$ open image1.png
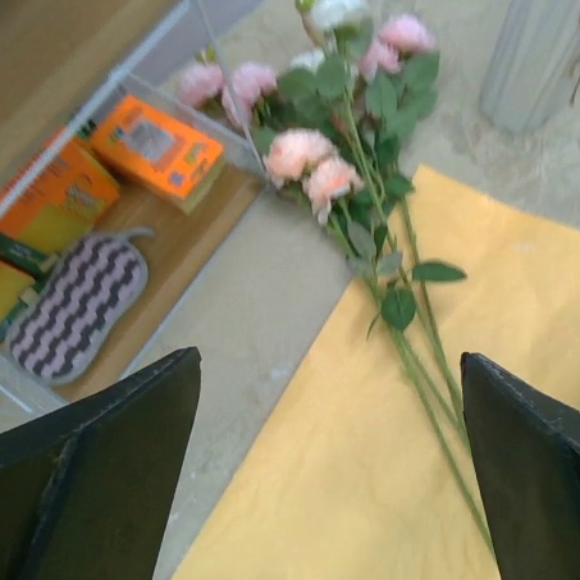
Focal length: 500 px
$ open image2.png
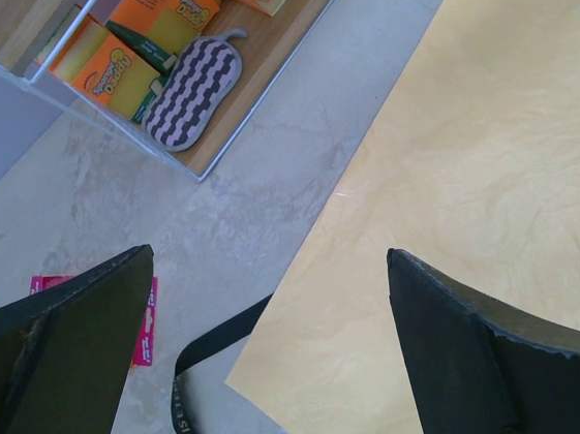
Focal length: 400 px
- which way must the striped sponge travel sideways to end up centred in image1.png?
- right
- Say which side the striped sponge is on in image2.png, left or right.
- left
